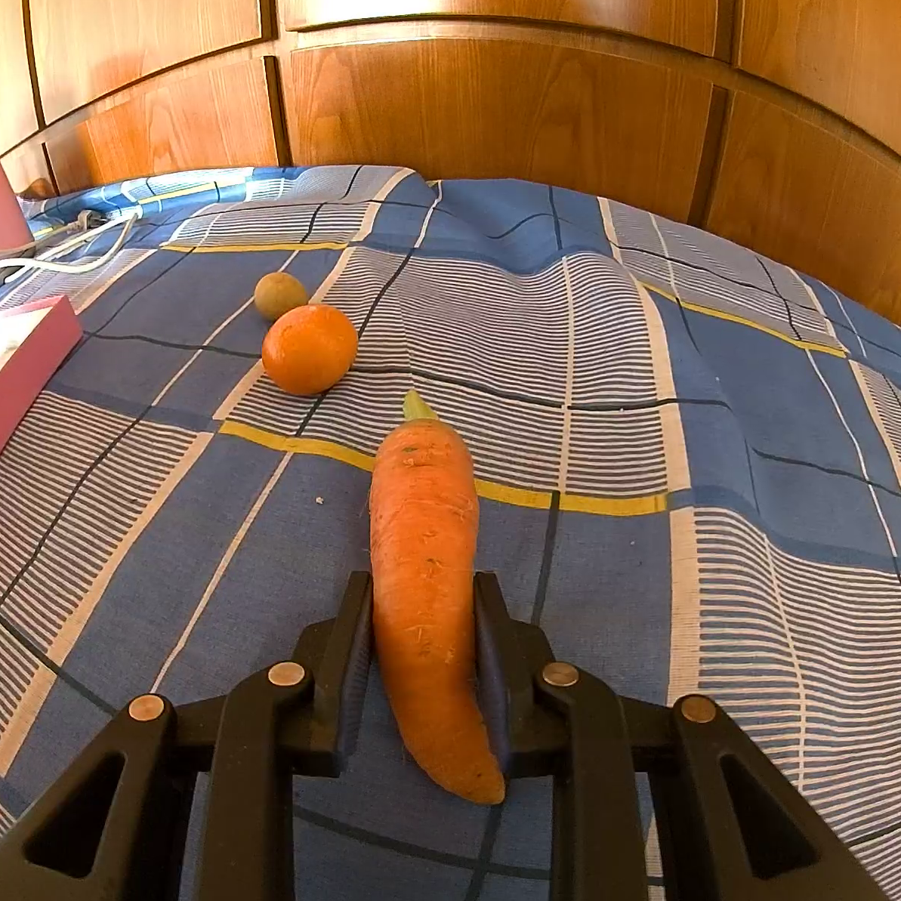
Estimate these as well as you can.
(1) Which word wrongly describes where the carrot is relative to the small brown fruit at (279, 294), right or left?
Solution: Left
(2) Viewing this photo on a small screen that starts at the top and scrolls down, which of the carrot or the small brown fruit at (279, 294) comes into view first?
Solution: The small brown fruit
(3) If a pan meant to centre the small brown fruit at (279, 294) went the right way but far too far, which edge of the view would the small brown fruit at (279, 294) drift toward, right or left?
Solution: Right
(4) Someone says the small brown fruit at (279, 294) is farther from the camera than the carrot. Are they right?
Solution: Yes
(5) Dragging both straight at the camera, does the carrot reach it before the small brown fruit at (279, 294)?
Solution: Yes
